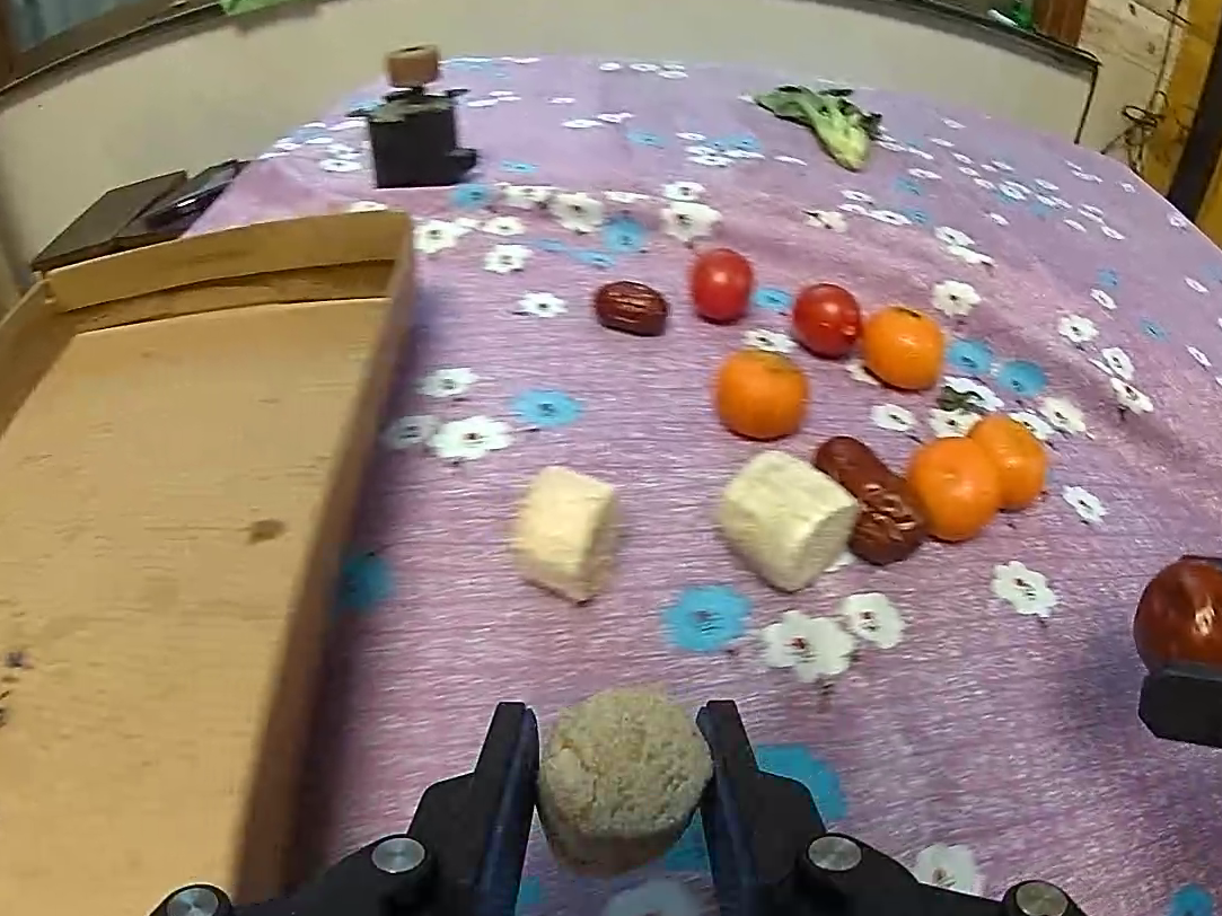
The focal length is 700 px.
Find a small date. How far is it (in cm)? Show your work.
Pixel: (632, 308)
Opposite edges: (592, 299), (668, 316)
Size in the image = sqrt((668 - 592)^2 + (316 - 299)^2) = 78 px
Actual size: about 3.2 cm
Depth = focal length * actual size / size in the image = 700 * 3.2 / 78 = 28.7 cm
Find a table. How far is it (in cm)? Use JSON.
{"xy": [1154, 278], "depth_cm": 39.2}
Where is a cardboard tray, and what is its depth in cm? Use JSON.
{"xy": [82, 537], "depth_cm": 18.7}
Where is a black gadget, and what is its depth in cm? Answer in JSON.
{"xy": [418, 131], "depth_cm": 35.1}
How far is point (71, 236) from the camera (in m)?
1.06
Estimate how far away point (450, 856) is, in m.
0.08
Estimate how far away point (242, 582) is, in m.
0.18
